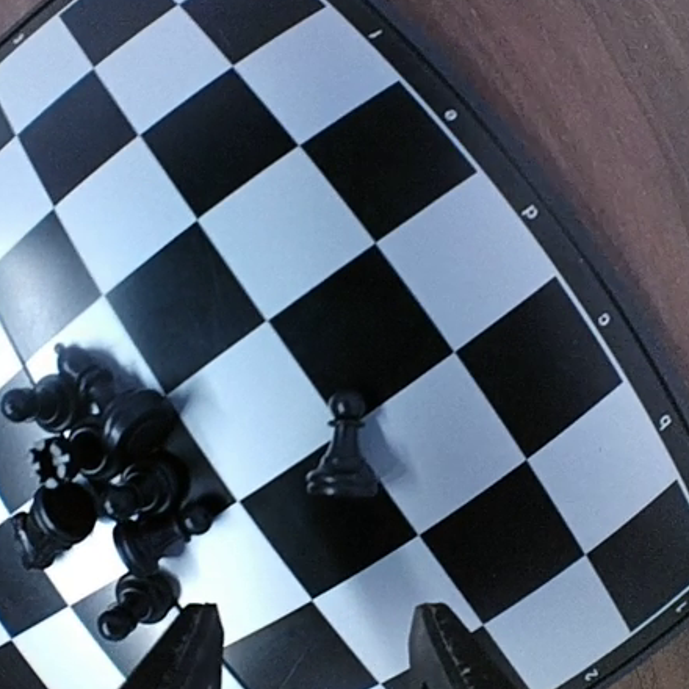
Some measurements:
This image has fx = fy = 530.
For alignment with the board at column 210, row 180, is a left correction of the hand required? Yes.
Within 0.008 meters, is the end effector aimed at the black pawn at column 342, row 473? No.
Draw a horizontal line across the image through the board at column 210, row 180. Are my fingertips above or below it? In the image, the fingertips are below the board at column 210, row 180.
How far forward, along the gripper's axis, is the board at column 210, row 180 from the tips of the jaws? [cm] Looks like 7.3 centimeters.
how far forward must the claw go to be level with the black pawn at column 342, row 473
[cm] Estimated 2.9 centimeters.
